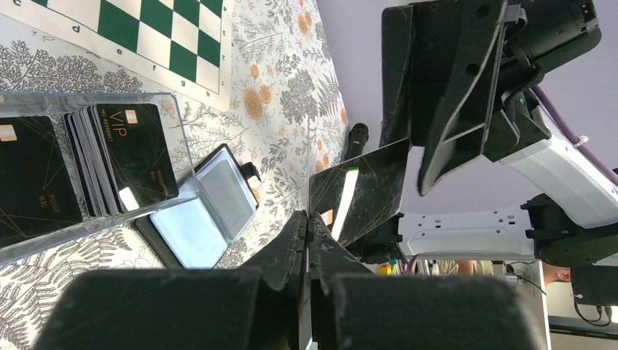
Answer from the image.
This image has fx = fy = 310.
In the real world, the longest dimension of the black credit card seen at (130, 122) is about 3.3 inches.
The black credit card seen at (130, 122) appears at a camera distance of 10.0 inches.
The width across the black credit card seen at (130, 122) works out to 2.0 inches.
